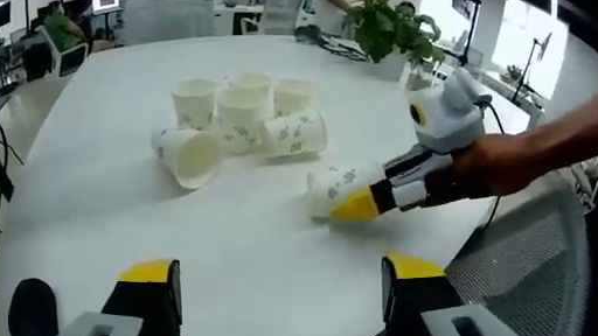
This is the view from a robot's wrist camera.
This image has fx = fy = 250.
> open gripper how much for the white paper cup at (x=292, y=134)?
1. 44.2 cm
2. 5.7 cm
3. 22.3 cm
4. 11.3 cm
2
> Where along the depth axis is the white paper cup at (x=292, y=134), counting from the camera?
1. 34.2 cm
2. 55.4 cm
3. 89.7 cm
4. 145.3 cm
1
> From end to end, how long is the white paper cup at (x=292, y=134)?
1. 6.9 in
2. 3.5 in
2
